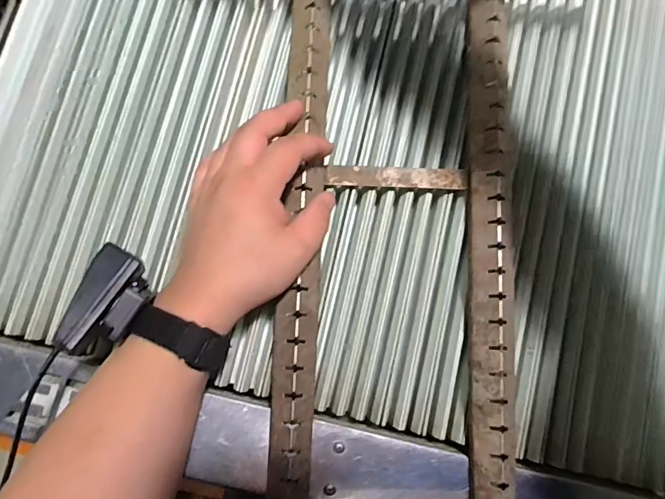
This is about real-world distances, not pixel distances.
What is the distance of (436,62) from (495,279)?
19.4cm

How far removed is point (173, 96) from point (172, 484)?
292mm

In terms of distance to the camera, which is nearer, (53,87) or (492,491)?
(492,491)

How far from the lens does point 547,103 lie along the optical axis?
0.420 metres

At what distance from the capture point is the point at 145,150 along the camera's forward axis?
37.9 centimetres

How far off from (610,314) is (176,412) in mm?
346

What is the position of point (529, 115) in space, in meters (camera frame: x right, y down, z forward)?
(0.170, -0.115, 0.416)

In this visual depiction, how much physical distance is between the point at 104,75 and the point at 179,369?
0.253 metres

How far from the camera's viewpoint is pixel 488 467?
337 mm

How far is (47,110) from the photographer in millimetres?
374

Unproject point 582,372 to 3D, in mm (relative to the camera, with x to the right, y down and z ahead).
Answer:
(201, 99, 385)

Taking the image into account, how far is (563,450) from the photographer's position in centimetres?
37.0

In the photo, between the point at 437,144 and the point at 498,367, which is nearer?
the point at 498,367

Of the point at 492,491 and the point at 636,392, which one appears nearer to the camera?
the point at 492,491

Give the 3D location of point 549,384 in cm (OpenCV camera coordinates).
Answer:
(17.3, 10.8, 38.1)

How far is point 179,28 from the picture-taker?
1.310ft

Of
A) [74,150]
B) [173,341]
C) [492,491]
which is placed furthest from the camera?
[74,150]

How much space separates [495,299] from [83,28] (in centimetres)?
39.3

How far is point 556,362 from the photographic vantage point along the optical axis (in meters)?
0.385

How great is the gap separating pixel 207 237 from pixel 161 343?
72mm

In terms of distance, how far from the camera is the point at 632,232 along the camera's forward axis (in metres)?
0.406

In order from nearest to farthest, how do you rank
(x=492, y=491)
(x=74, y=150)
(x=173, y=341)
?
(x=173, y=341) < (x=492, y=491) < (x=74, y=150)

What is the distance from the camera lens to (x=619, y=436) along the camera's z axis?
0.378 meters
